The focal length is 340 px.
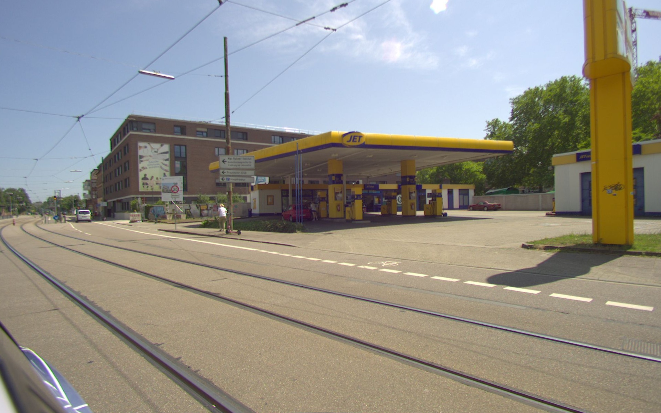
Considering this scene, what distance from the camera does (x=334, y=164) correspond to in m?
26.2

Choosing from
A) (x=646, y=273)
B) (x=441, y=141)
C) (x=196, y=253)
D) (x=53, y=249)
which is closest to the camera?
(x=646, y=273)

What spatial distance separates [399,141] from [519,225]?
8144 mm

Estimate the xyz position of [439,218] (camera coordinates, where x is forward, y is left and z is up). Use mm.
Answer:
(24518, -8132, -884)

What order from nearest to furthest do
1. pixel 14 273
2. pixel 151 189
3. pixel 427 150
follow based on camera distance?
pixel 14 273, pixel 427 150, pixel 151 189

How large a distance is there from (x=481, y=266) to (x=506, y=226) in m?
11.0

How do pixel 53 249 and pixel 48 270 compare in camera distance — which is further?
pixel 53 249

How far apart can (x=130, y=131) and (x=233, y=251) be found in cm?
5723

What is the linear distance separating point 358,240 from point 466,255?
16.9 feet

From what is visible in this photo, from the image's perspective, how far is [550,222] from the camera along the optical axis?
18297 mm

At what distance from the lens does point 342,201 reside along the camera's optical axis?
26.5 m

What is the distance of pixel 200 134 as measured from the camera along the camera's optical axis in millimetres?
65153

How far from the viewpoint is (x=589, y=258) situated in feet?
27.1

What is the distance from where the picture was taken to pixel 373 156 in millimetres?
26133

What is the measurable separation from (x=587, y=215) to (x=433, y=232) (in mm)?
13825

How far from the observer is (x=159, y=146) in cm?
6098

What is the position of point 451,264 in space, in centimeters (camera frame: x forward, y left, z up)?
(831, -306, -140)

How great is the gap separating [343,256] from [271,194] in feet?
95.4

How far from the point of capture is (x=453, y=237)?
13994 millimetres

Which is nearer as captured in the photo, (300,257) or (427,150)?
(300,257)

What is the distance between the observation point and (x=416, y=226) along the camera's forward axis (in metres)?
19.2

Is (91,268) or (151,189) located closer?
(91,268)

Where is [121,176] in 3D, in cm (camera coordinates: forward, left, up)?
(6591, 3916, 541)
